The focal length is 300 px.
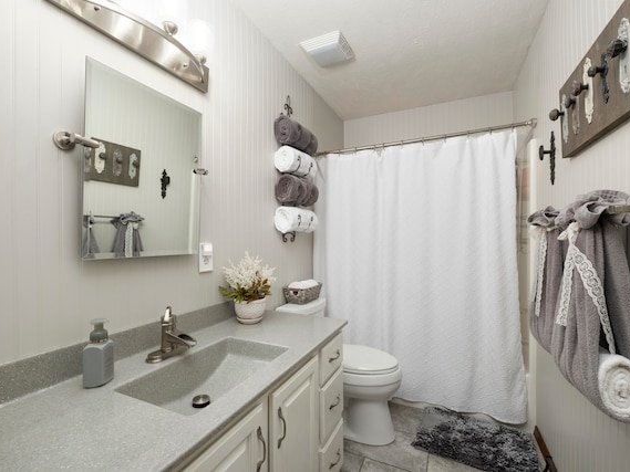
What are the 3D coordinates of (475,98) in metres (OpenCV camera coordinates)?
(1.39, -1.19, 2.56)

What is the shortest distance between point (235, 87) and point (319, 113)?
1091 mm

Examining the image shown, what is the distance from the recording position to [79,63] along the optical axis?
0.93 m

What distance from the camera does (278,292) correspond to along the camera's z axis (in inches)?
75.3

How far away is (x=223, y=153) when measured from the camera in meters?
1.48

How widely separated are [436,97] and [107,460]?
295 centimetres

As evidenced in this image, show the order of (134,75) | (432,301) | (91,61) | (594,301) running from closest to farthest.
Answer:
(594,301) → (91,61) → (134,75) → (432,301)

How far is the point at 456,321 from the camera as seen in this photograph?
1952 millimetres

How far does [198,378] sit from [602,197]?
1435 mm

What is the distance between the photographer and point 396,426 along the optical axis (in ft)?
6.22

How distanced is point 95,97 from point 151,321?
79 cm

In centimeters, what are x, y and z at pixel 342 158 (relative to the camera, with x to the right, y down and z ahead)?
(22, -61, 234)

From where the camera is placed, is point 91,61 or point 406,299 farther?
point 406,299

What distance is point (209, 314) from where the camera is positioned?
1.38 m

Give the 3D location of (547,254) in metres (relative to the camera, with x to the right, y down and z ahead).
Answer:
(0.85, 0.07, 1.08)

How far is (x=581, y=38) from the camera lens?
1.15 metres

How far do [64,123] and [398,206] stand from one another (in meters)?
1.86

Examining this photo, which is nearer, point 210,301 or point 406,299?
point 210,301

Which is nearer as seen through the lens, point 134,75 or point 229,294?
point 134,75

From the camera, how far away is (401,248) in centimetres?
211

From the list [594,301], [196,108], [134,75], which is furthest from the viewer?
[196,108]

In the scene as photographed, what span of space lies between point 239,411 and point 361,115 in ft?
9.31

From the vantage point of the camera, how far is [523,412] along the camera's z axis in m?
1.82
